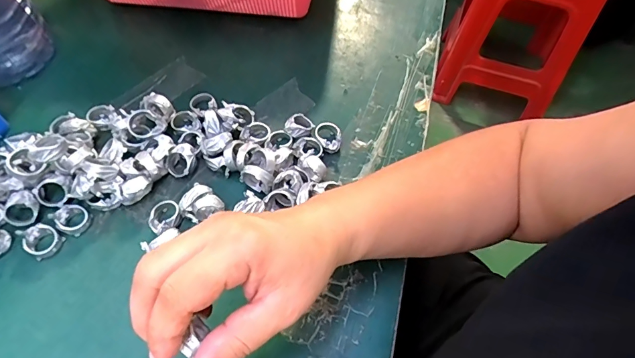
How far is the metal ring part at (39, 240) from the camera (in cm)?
31.4
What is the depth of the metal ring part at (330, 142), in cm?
36.4
